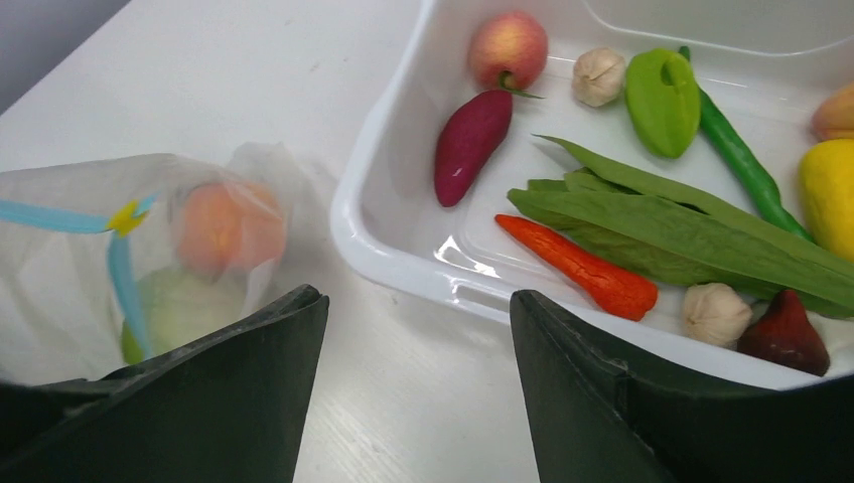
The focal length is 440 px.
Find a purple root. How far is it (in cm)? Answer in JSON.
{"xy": [471, 141], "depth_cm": 37.5}
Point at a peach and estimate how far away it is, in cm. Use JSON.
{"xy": [507, 48], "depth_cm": 37.5}
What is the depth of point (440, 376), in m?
0.369
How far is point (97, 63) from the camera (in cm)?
51.6
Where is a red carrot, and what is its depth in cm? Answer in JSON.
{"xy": [579, 264], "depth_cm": 35.9}
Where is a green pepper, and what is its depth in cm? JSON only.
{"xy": [662, 99], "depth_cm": 36.8}
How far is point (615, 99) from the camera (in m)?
0.418
